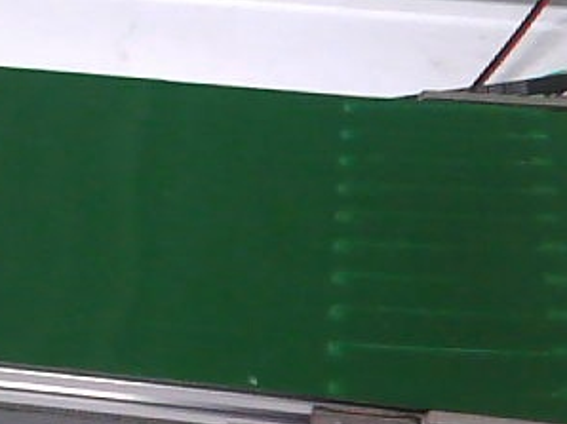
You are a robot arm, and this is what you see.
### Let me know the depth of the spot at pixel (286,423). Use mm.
295 mm.

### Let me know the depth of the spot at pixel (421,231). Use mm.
339 mm.

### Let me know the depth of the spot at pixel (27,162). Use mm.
352 mm.

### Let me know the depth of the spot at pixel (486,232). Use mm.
339 mm.

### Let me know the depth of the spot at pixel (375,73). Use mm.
504 mm.

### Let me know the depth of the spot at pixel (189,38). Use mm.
517 mm.

